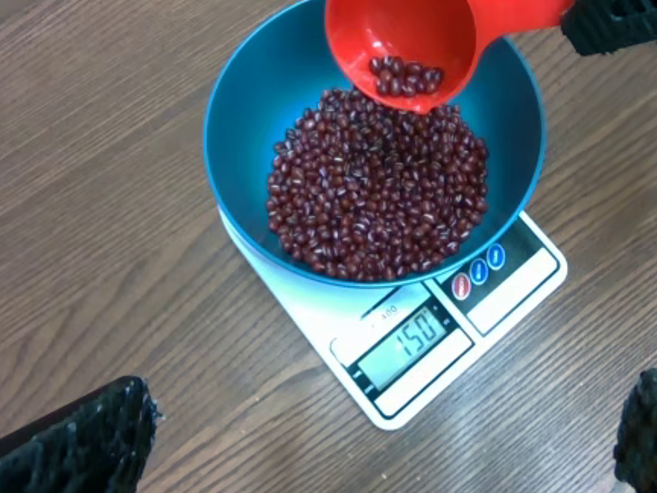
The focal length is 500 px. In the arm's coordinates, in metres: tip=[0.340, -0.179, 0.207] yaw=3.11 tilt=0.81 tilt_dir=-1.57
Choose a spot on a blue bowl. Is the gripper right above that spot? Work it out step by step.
Blue bowl: at (279, 72)
Spot straight below the gripper: (401, 411)
Error right in the picture ≈ -0.072 m
Error up in the picture ≈ 0.186 m
Picture right, in the arm's axes = (cos(yaw), sin(yaw)) = (cos(3.11), sin(3.11)) = (-1.000, 0.032)
Picture up, in the arm's axes = (-sin(yaw), cos(yaw)) = (-0.032, -1.000)
Move = error right × picture right + error up × picture up = -0.072 × (-1.000, 0.032) + 0.186 × (-0.032, -1.000) = (0.066, -0.188) m
Target = tip + move = (0.340, -0.179) + (0.066, -0.188) = (0.406, -0.367) m
Length of the move = √(0.066² + (-0.188)²) = 0.199 m
Lined up (within 0.02 m)? 0.199 ≥ 0.02, so no
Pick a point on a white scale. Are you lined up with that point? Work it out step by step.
White scale: at (400, 337)
Spot straight below the gripper: (401, 411)
Error right in the picture ≈ -0.001 m
Error up in the picture ≈ 0.041 m
Picture right, in the arm's axes = (cos(yaw), sin(yaw)) = (cos(3.11), sin(3.11)) = (-1.000, 0.032)
Picture up, in the arm's axes = (-sin(yaw), cos(yaw)) = (-0.032, -1.000)
Move = error right × picture right + error up × picture up = -0.001 × (-1.000, 0.032) + 0.041 × (-0.032, -1.000) = (0.000, -0.041) m
Target = tip + move = (0.340, -0.179) + (0.000, -0.041) = (0.340, -0.220) m
Length of the move = √(0.000² + (-0.041)²) = 0.041 m
Lined up (within 0.02 m)? 0.041 ≥ 0.02, so no
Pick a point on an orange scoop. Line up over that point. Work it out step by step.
Orange scoop: at (411, 9)
Spot straight below the gripper: (401, 411)
Error right in the picture ≈ 0.004 m
Error up in the picture ≈ 0.146 m
Picture right, in the arm's axes = (cos(yaw), sin(yaw)) = (cos(3.11), sin(3.11)) = (-1.000, 0.032)
Picture up, in the arm's axes = (-sin(yaw), cos(yaw)) = (-0.032, -1.000)
Move = error right × picture right + error up × picture up = 0.004 × (-1.000, 0.032) + 0.146 × (-0.032, -1.000) = (-0.009, -0.146) m
Target = tip + move = (0.340, -0.179) + (-0.009, -0.146) = (0.331, -0.325) m
Length of the move = √((-0.009)² + (-0.146)²) = 0.146 m
Lined up to begin with (within 0.02 m)? 0.146 ≥ 0.02, so no
